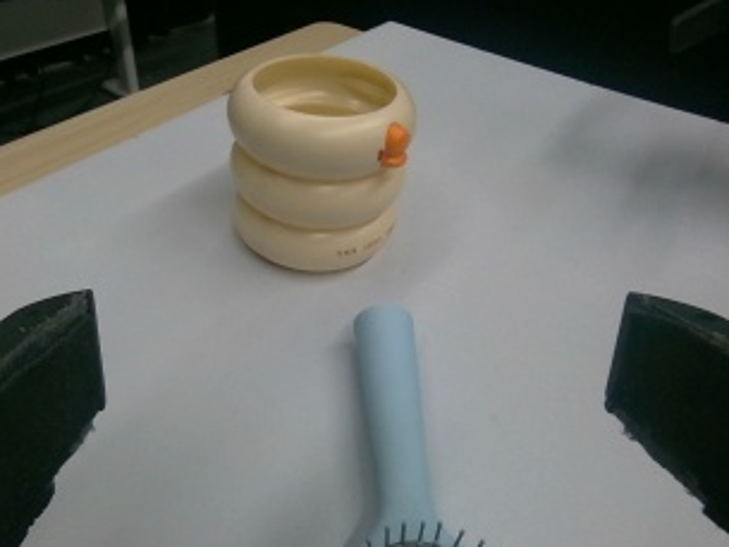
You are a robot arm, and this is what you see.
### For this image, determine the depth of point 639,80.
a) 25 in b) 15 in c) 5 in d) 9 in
a

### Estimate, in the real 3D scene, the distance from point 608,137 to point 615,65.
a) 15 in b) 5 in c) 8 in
c

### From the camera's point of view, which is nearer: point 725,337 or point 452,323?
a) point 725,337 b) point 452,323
a

